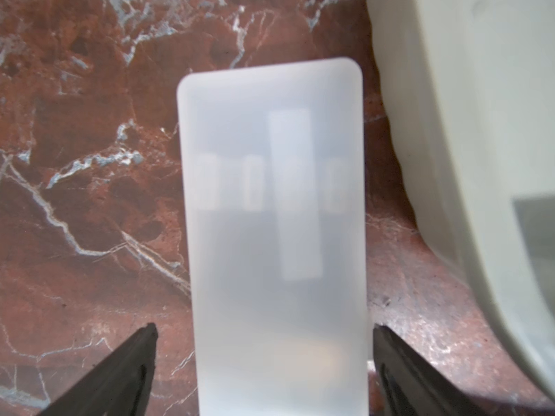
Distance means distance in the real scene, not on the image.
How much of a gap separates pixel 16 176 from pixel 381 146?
0.611 feet

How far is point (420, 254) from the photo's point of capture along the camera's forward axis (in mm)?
112

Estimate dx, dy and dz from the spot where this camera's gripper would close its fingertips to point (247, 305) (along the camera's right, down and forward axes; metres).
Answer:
(-0.009, -0.005, 0.020)

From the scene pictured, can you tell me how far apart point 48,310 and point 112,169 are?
0.082 metres

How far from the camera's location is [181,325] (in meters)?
0.117

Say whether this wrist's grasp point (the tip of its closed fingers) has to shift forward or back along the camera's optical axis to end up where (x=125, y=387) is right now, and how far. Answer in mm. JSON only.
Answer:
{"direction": "back", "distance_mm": 20}

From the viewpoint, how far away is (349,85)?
10.7cm

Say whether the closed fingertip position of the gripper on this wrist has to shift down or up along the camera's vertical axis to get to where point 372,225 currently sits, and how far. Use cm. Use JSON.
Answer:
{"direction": "up", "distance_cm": 4.2}

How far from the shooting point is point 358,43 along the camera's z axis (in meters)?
0.107

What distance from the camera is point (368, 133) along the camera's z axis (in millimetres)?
109

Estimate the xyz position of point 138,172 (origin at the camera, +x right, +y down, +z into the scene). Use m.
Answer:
(-0.070, -0.017, 0.113)

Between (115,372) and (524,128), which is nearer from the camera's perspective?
(115,372)

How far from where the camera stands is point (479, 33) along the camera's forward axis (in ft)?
0.331

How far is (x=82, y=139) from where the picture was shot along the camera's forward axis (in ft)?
0.369

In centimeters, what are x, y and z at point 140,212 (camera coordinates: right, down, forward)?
(-7.0, 0.2, 11.4)

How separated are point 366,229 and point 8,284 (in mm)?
192

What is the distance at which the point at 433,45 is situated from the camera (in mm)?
47

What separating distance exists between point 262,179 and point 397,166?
62mm

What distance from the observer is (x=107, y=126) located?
4.40 inches

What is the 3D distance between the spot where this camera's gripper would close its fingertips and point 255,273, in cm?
2.7

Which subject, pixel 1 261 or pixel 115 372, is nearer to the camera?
pixel 115 372

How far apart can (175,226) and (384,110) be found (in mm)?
111

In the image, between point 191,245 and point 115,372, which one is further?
point 191,245

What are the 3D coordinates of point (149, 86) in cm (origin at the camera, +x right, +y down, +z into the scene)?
(-6.3, -5.6, 11.0)

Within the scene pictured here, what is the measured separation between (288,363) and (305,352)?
0.40 inches
